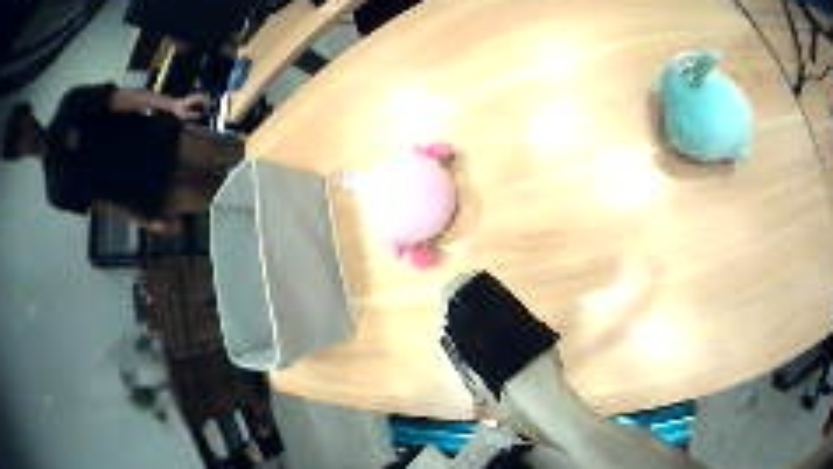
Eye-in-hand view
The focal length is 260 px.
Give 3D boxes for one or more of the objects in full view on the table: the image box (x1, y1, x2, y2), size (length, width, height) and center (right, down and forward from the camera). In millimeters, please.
pink plush toy: [346, 144, 458, 270], [139, 118, 95], [12, -40, 343] mm

